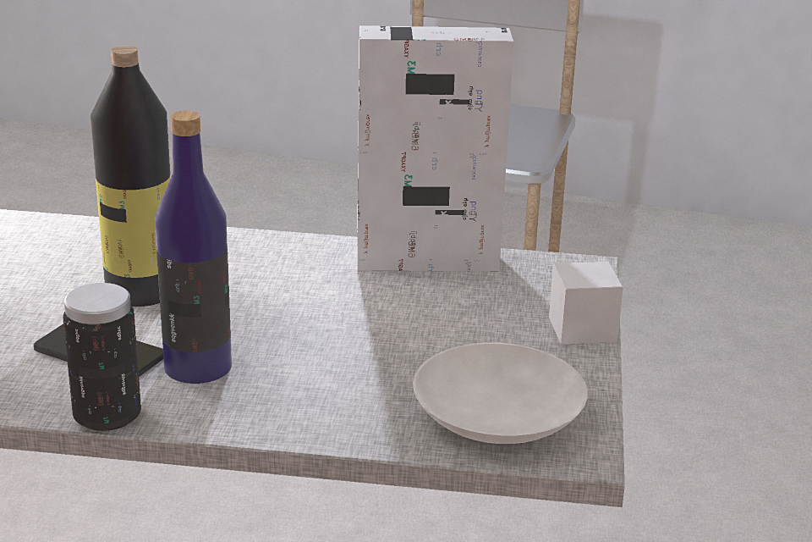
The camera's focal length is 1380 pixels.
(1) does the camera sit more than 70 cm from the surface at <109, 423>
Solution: yes
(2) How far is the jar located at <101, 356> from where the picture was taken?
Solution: 139 cm
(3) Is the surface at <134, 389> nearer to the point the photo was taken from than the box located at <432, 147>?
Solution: yes
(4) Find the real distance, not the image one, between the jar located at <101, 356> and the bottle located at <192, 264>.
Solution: 14 cm
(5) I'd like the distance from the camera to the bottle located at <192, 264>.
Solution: 146 cm
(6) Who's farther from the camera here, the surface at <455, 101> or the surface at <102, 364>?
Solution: the surface at <455, 101>
